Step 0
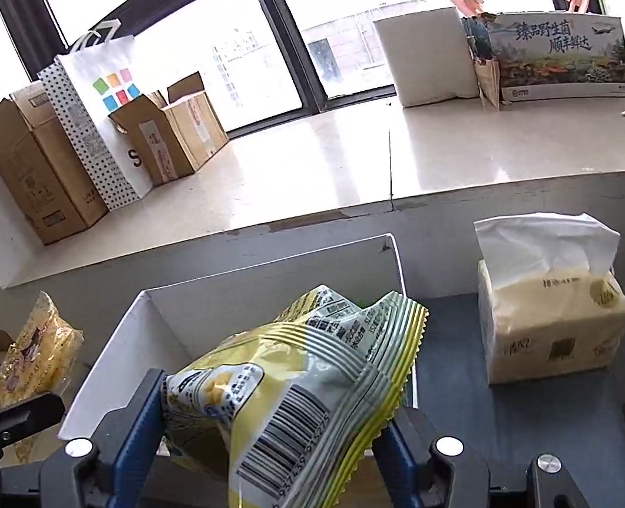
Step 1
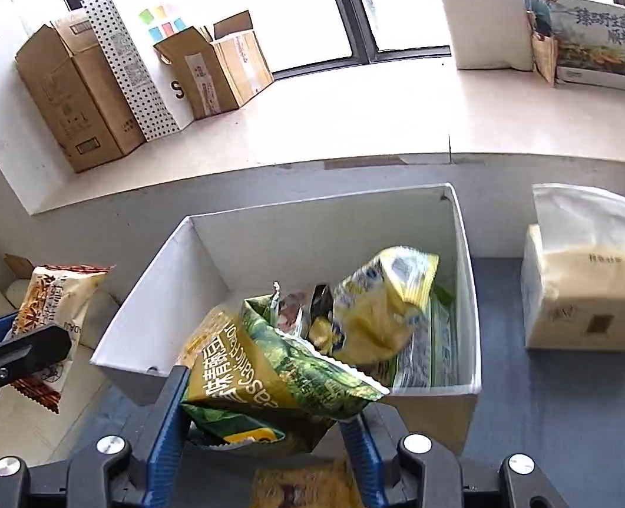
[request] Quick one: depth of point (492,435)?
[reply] Its depth is about 240mm.
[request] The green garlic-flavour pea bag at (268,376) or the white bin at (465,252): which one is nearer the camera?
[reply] The green garlic-flavour pea bag is the nearer one.
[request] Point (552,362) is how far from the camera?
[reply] The camera is 269mm from point (552,362).
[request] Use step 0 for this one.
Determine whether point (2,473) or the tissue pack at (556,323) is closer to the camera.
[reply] That's point (2,473).
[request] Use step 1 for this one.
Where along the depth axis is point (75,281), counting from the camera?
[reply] I'd say 154mm.
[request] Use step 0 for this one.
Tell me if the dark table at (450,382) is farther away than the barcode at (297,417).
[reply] yes
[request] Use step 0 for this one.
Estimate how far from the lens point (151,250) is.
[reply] Around 469mm.
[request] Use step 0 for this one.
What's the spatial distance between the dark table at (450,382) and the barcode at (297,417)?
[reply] They're about 283mm apart.
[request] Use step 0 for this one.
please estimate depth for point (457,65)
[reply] It's roughly 568mm from the lens.
